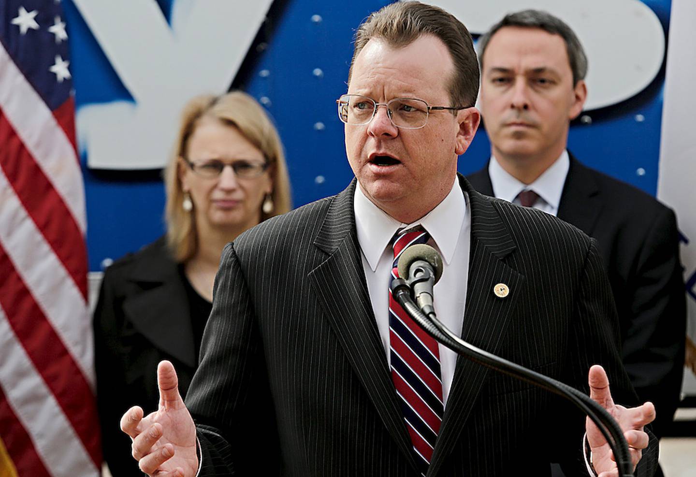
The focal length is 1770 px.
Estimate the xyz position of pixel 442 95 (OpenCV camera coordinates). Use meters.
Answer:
(0.20, -0.31, 3.84)

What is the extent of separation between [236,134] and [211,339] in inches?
131

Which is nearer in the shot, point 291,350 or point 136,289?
point 291,350

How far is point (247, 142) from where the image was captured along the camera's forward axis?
23.1 ft

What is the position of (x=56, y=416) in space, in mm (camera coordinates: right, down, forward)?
(-1126, 690, 6852)

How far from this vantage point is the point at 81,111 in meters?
6.96

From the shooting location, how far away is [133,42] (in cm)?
685

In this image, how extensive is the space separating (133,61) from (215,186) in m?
0.60

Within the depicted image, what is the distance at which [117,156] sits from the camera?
22.8 ft

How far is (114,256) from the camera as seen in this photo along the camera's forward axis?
7.11m

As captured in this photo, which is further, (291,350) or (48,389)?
(48,389)

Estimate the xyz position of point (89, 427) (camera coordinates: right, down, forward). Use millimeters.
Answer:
(-1010, 739, 6926)

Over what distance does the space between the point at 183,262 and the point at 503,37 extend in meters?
1.60

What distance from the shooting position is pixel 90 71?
691 cm

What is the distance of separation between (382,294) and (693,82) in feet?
10.7

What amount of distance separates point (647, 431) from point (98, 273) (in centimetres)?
365

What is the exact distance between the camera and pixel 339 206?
13.2 feet

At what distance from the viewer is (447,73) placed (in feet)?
12.6

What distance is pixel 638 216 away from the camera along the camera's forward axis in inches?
258

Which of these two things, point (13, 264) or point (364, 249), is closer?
point (364, 249)

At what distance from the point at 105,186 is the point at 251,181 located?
1.90ft
